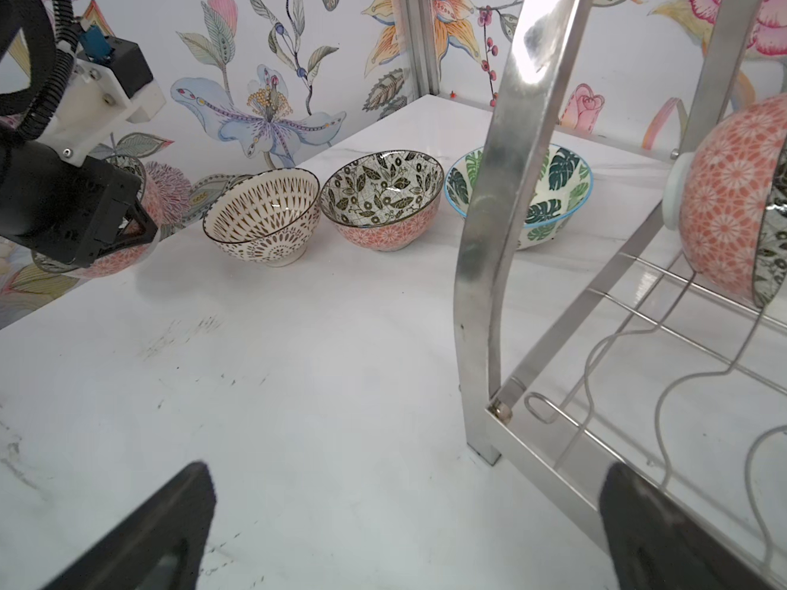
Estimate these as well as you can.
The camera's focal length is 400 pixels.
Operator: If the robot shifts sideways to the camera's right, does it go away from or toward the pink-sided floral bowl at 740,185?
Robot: toward
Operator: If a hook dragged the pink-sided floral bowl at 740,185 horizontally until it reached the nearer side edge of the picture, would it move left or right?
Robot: right
